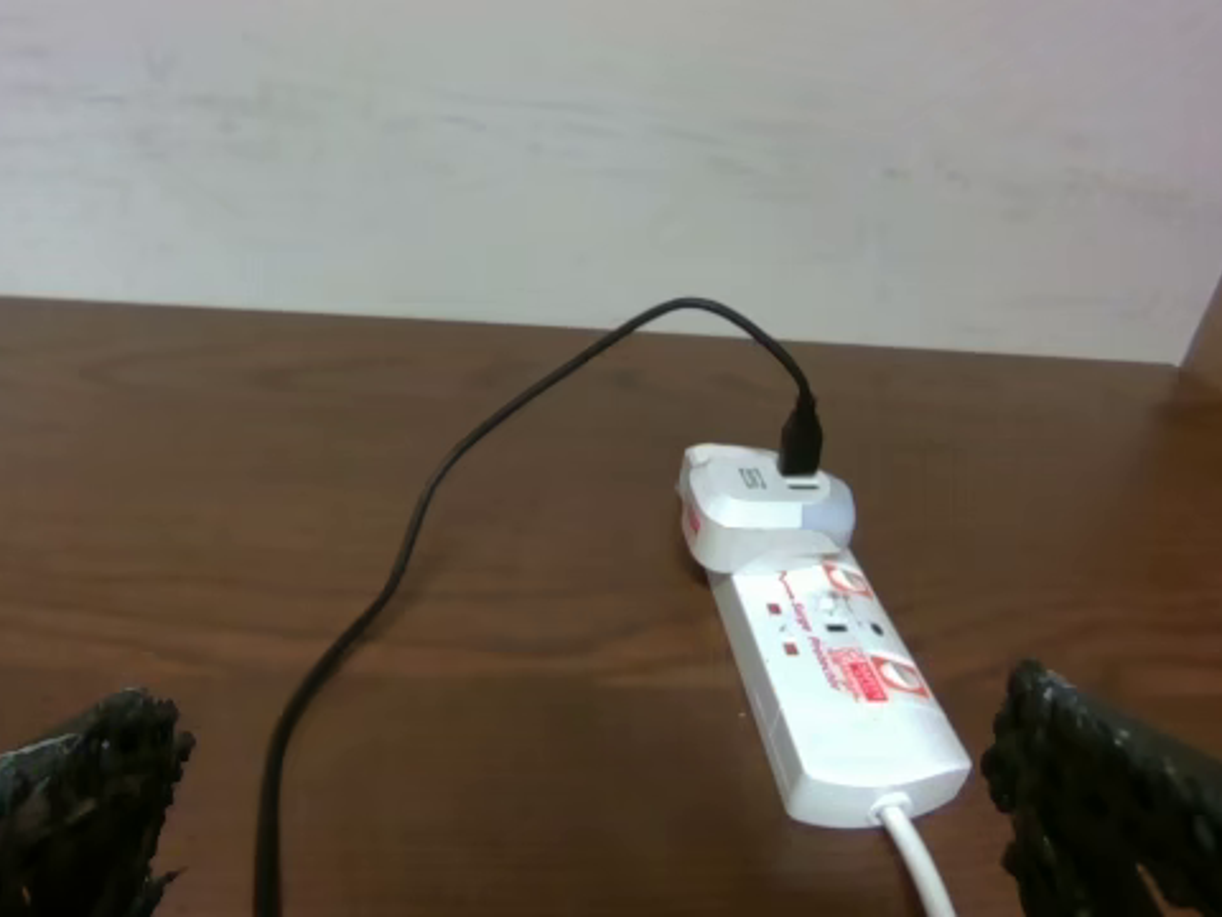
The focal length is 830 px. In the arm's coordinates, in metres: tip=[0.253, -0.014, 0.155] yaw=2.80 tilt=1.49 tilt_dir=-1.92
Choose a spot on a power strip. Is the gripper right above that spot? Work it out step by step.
Power strip: at (864, 750)
Going straight down, the gripper lands: below the image
Error right in the image ≈ 0.110 m
Error up in the image ≈ 0.124 m
Image right, in the arm's axes = (cos(yaw), sin(yaw)) = (cos(2.80), sin(2.80)) = (-0.942, 0.335)
Image up, in the arm's axes = (-sin(yaw), cos(yaw)) = (-0.335, -0.942)
Move = error right × image right + error up × image up = 0.110 × (-0.942, 0.335) + 0.124 × (-0.335, -0.942) = (-0.145, -0.080) m
Target = tip + move = (0.253, -0.014) + (-0.145, -0.080) = (0.108, -0.094) m
Distance to move = √((-0.145)² + (-0.080)²) = 0.166 m
Lined up (within 0.02 m)? 0.166 ≥ 0.02, so no
